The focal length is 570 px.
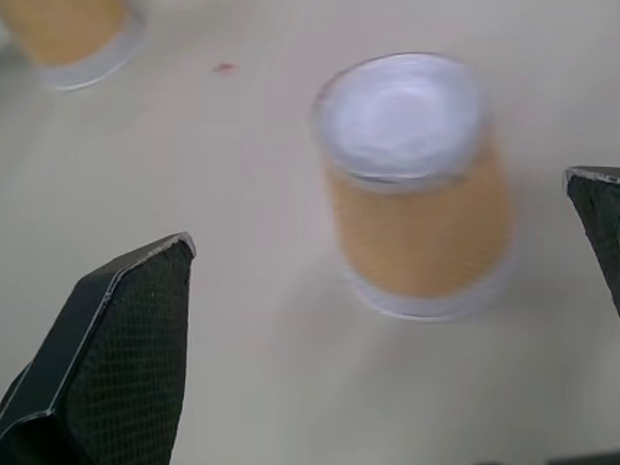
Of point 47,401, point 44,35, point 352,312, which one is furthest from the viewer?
point 44,35

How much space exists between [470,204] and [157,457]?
0.13m

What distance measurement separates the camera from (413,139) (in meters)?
0.17

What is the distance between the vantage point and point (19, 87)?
1.123 feet

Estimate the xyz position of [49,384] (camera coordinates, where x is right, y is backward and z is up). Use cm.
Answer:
(-2.8, -6.3, -1.6)

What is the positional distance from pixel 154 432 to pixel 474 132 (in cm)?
12.5

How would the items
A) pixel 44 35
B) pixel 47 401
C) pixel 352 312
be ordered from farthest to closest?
pixel 44 35, pixel 352 312, pixel 47 401

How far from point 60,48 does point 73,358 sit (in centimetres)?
32.0

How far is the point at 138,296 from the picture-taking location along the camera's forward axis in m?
0.08

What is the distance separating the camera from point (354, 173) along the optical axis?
17.1cm

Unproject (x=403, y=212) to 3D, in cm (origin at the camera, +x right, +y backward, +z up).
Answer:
(2.8, -17.2, 0.6)

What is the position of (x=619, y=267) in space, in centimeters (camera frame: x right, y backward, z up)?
(4.6, -8.4, -0.5)

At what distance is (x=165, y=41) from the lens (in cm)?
34.3

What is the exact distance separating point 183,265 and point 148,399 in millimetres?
26

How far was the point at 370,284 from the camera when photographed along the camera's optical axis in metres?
0.23

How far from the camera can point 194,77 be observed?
322 mm

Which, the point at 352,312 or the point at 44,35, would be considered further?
the point at 44,35

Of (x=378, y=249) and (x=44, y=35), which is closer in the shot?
(x=378, y=249)

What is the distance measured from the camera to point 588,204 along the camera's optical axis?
93mm

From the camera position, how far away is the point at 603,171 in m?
0.09

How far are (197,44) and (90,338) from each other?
0.981ft

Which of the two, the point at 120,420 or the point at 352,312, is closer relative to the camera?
the point at 120,420

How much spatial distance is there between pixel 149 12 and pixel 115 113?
0.09 metres
